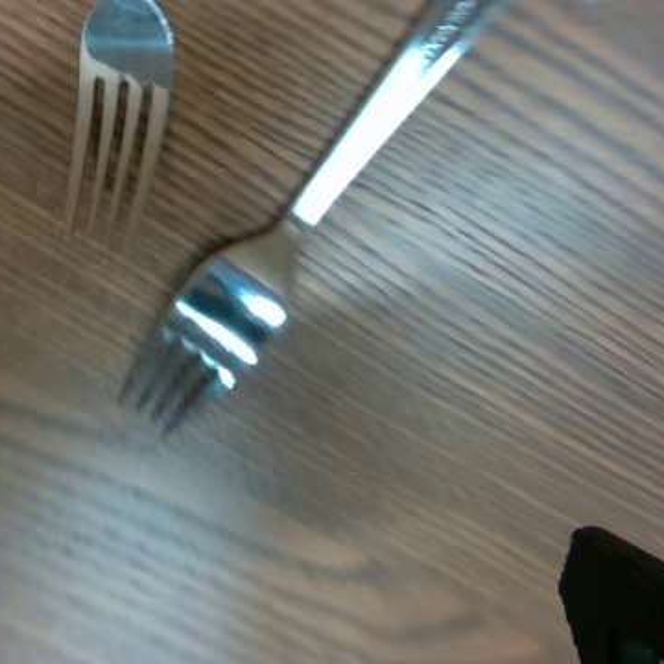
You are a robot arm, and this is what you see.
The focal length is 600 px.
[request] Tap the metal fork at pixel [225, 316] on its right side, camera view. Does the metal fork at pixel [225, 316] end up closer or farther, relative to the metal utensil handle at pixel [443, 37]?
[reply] farther
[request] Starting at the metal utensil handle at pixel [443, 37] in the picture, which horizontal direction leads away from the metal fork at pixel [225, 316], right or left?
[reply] right
